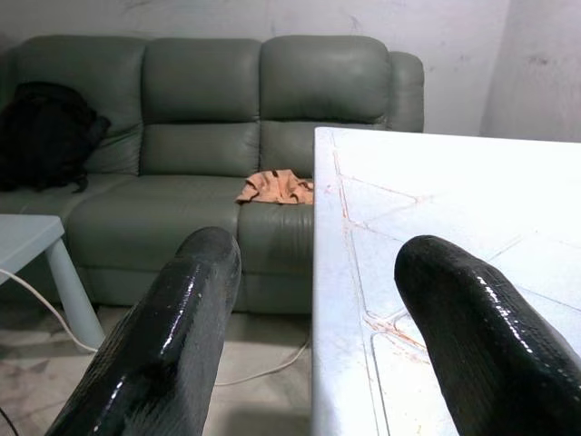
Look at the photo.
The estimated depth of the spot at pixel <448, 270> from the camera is 79 millimetres.
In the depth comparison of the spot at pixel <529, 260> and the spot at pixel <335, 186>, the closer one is the spot at pixel <529, 260>.
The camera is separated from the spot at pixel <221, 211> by 1058 millimetres.
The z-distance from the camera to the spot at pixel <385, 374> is 213 millimetres.
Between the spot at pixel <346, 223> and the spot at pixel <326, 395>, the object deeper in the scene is the spot at pixel <346, 223>.
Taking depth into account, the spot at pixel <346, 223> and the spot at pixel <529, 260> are 174 millimetres apart.
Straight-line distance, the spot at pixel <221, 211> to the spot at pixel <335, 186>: 630 millimetres.
